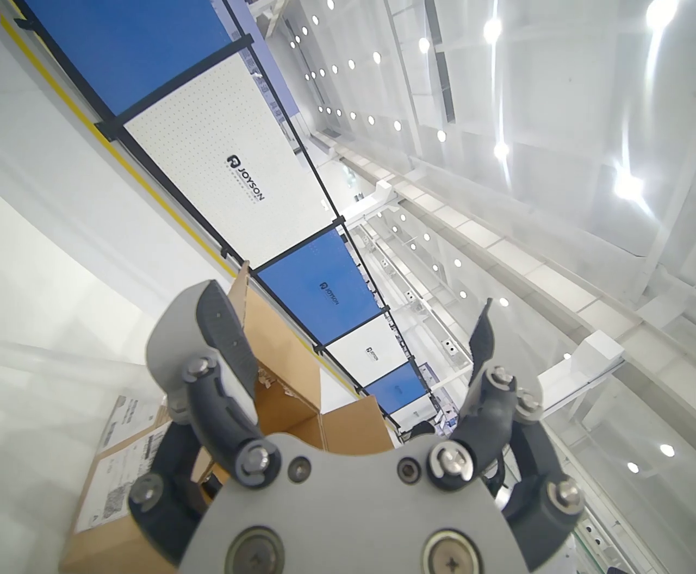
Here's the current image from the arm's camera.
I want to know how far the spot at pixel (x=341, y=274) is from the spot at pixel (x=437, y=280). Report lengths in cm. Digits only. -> 924
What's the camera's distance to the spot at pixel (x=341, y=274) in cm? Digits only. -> 300
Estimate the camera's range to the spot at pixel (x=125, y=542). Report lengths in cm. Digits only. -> 19
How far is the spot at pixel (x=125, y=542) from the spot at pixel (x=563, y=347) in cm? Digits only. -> 1033
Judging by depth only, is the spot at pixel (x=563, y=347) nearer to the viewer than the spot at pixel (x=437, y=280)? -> yes
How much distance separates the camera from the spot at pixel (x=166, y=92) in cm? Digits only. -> 167
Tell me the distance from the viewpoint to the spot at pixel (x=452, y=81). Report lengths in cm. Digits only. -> 879
